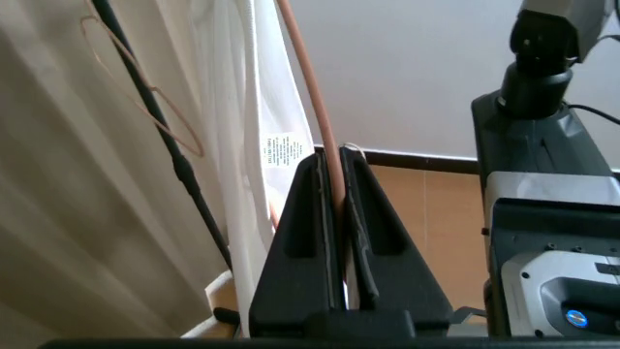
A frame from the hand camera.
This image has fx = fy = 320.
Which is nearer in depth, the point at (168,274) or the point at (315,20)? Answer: the point at (168,274)
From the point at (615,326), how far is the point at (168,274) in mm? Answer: 979 mm
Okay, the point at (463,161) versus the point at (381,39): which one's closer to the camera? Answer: the point at (381,39)
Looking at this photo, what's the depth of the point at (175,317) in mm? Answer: 1027 mm
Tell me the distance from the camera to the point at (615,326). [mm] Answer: 297 mm
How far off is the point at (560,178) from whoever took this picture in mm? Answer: 402 mm
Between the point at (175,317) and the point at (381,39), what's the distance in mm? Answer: 1304 mm
